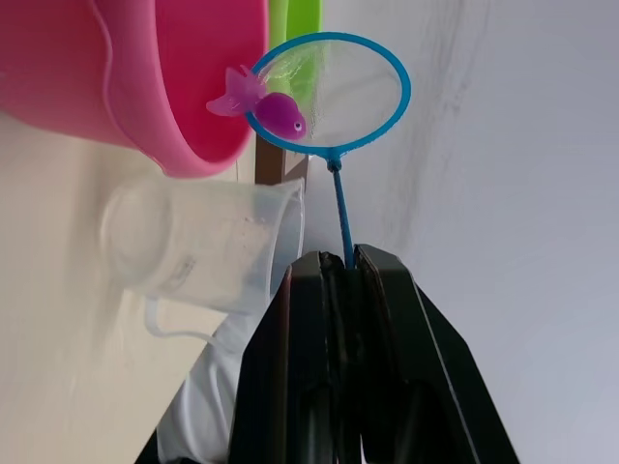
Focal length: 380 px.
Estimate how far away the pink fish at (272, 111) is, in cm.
16.3
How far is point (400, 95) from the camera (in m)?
0.18
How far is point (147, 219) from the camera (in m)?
0.24
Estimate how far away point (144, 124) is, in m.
0.13
